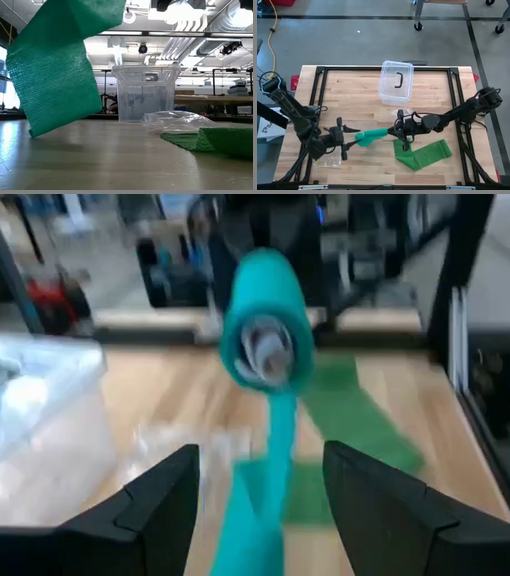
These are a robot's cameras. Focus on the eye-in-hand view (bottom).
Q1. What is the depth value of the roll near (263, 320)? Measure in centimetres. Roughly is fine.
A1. Maybe 11 centimeters.

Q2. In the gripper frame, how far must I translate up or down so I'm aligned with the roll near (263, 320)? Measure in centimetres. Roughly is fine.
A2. Nudge it 4 centimeters up.

